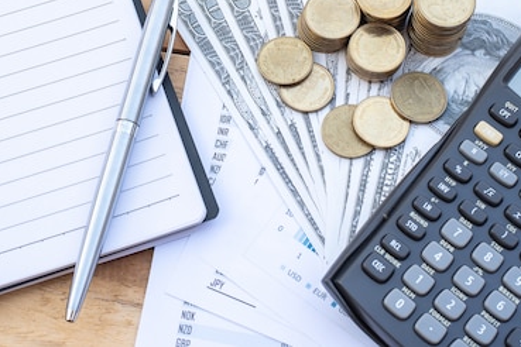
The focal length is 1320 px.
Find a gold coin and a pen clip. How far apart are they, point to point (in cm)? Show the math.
Gold coin: pixel (376, 51), depth ~ 52.0 cm
Pen clip: pixel (168, 50), depth ~ 52.6 cm
Gap in the image plane ~ 8.2 cm
Depth gap = 52.6 - 52.0 = 0.6 cm
Distance = sqrt(gap in the image plane**2 + depth gap**2) = sqrt(8.2**2 + 0.6**2) = 8.2 cm
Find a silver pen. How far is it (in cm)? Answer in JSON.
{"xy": [124, 137], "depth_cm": 50.2}
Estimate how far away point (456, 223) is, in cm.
48.1
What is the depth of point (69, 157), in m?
0.51
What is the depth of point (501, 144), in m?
0.49
